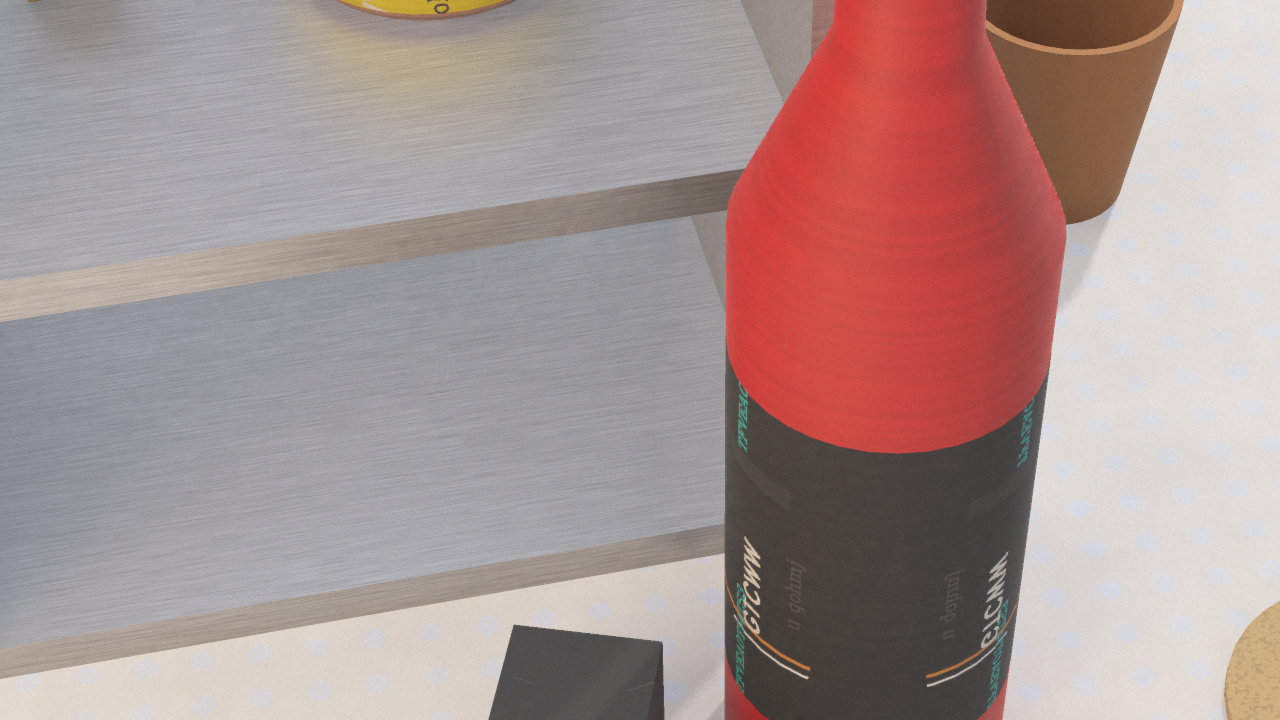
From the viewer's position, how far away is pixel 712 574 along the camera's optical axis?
2.320 feet

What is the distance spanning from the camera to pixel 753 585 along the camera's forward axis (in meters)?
0.589

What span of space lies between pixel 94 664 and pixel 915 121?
1.051 feet

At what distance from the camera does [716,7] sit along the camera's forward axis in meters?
0.665

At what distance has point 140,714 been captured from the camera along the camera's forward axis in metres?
0.674

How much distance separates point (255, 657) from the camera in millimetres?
688

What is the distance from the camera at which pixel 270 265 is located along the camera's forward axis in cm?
60.2

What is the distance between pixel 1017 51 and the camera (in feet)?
2.504

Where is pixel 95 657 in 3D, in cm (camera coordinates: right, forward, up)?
(-15.7, 68.7, -8.6)

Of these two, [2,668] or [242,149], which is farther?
[2,668]

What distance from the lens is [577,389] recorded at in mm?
747

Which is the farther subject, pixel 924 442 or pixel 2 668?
pixel 2 668

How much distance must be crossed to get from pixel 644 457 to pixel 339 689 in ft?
0.385

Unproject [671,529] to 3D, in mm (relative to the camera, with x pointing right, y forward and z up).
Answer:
(9, 703, -50)

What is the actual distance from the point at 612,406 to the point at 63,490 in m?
0.168

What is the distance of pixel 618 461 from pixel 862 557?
17.7 centimetres

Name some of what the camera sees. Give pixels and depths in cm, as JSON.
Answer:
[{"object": "cup", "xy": [1083, 87], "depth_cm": 76.7}]

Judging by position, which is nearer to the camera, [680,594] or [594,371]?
[680,594]
